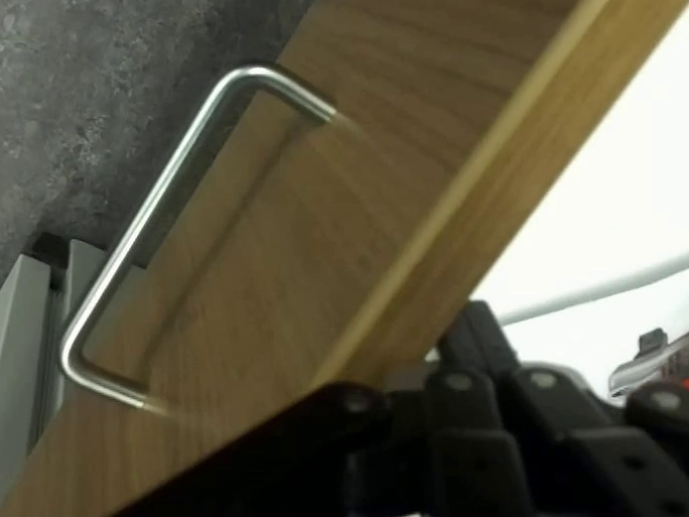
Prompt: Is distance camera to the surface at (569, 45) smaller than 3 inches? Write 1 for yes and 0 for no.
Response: 0

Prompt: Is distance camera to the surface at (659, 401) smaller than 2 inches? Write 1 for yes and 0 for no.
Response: 0

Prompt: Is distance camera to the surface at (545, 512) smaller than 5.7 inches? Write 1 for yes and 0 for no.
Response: 1

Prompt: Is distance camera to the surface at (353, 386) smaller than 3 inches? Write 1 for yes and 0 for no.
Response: 0

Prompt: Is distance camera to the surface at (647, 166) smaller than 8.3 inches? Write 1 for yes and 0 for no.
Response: 0

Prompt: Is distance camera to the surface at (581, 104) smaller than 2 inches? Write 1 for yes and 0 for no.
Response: 0

